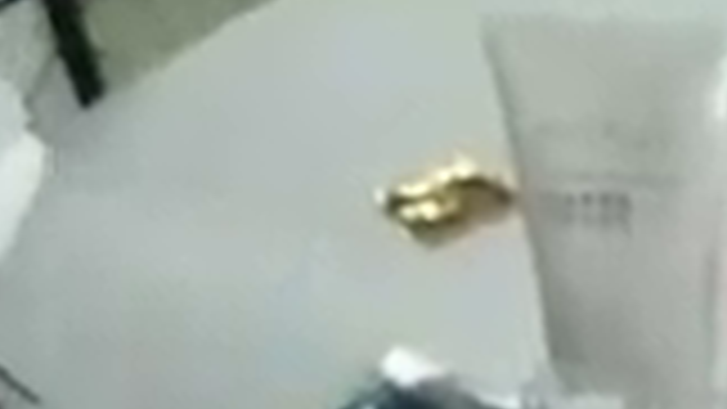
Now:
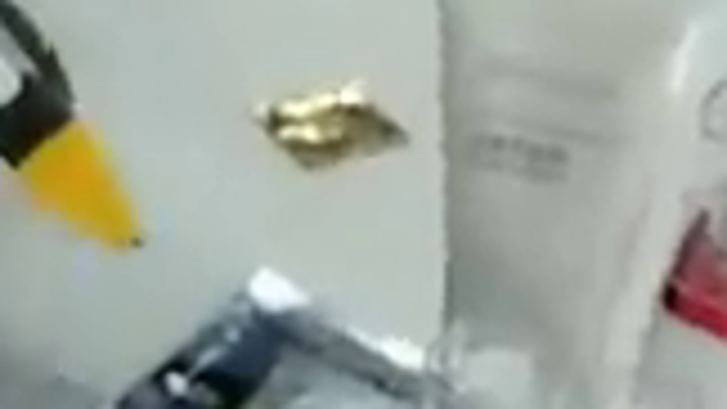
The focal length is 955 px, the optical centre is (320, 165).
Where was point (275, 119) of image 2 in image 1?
[395, 201]
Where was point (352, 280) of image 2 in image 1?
[479, 346]
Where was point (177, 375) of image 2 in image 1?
out of view
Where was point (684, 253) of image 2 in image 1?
out of view
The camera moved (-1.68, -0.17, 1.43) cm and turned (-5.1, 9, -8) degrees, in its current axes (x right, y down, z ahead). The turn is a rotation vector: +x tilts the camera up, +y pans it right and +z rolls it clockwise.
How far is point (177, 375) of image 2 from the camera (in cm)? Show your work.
In image 1: out of view, so can't triangulate
Depth ≈ 35.0 cm
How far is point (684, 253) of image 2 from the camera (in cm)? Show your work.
In image 1: out of view, so can't triangulate
Depth ≈ 20.6 cm
